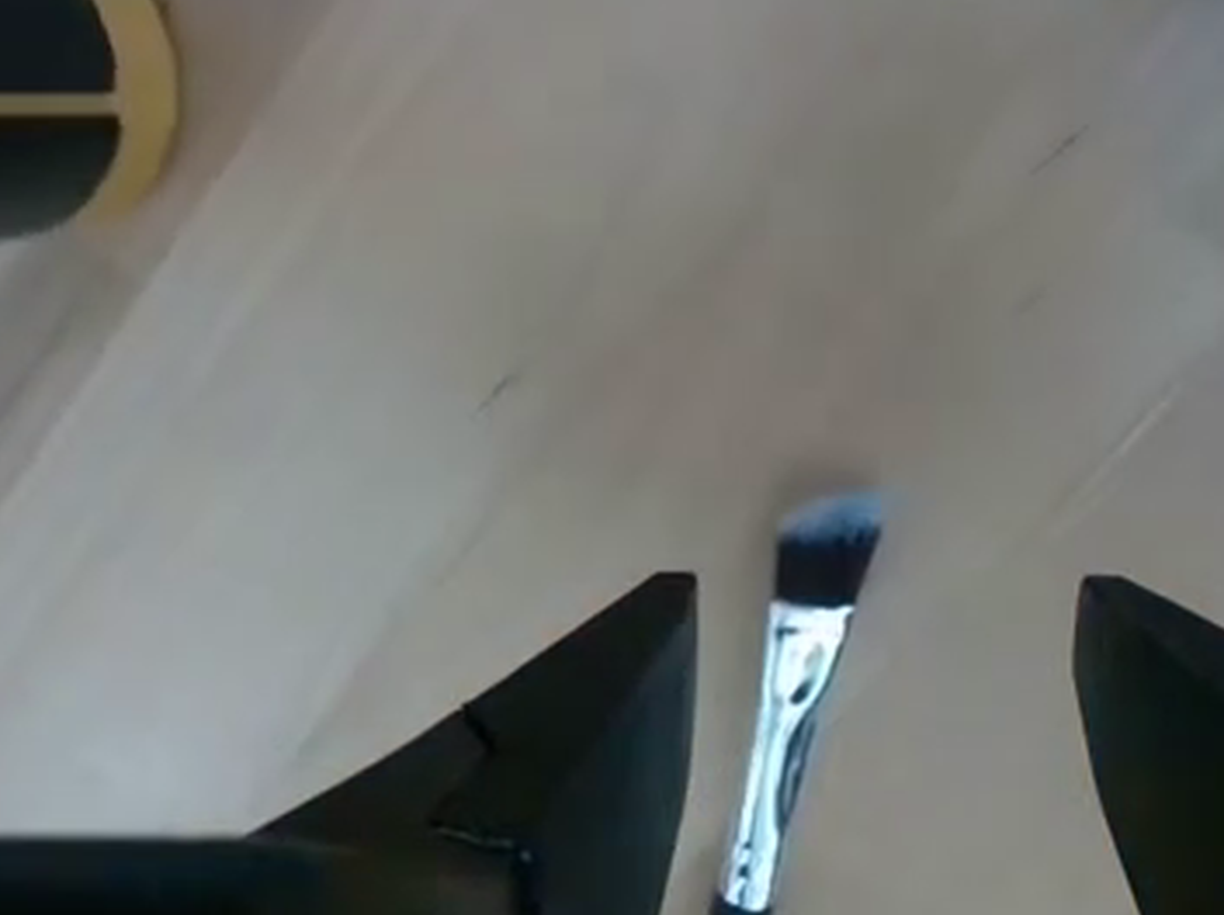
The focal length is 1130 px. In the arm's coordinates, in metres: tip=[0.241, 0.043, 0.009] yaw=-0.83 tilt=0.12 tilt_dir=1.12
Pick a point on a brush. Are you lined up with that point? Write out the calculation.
Brush: pixel (788, 701)
Going straight down, the gripper lands at: (876, 551)
Offset right in the image ≈ -0.010 m
Offset up in the image ≈ -0.019 m
Image right, in the arm's axes = (cos(yaw), sin(yaw)) = (cos(-0.83), sin(-0.83)) = (0.675, -0.738)
Image up, in the arm's axes = (-sin(yaw), cos(yaw)) = (0.738, 0.675)
Move = offset right · image right + offset up · image up = -0.010 · (0.675, -0.738) + (-0.019) · (0.738, 0.675) = (-0.021, -0.005) m
Target = tip + move = (0.241, 0.043) + (-0.021, -0.005) = (0.220, 0.038) m
Distance to move = √((-0.021)² + (-0.005)²) = 0.022 m
Lined up (within 0.02 m)? 0.022 ≥ 0.02, so no
